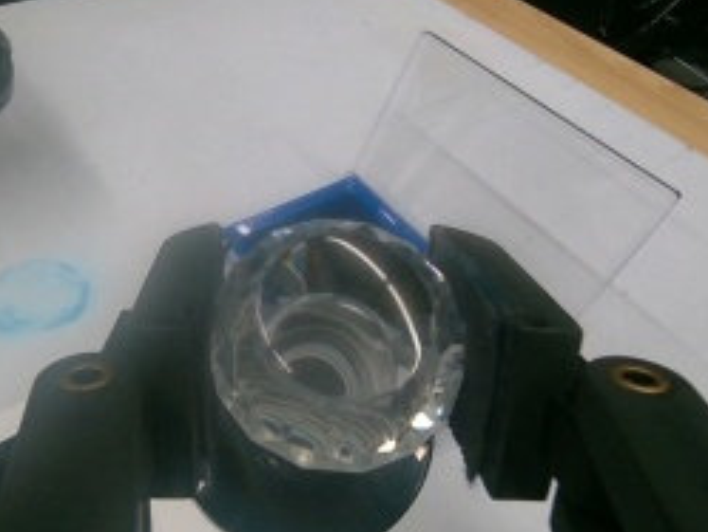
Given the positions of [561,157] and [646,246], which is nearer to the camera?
[561,157]

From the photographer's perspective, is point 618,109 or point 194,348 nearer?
point 194,348

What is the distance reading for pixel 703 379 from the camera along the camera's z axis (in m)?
0.299

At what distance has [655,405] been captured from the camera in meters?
0.070

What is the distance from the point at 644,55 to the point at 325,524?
2026mm

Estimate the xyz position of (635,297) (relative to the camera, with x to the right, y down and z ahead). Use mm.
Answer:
(139, 16, 328)

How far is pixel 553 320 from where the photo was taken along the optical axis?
8.1 cm

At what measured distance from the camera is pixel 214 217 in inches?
12.91

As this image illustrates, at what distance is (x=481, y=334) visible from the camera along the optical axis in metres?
0.084

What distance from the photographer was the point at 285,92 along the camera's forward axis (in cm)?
41.4

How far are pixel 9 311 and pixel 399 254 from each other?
24.6 centimetres

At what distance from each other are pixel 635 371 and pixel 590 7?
1.716 meters

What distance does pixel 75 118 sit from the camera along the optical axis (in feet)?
1.211

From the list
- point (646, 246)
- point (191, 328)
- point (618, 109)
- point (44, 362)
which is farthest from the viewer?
point (618, 109)

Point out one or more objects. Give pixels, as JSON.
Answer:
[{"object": "faceted clear stamp", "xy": [334, 337]}]

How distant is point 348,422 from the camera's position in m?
0.082

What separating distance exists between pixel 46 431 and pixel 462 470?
0.215m

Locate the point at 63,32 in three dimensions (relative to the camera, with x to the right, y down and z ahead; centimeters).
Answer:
(-21.5, -17.4, 43.3)
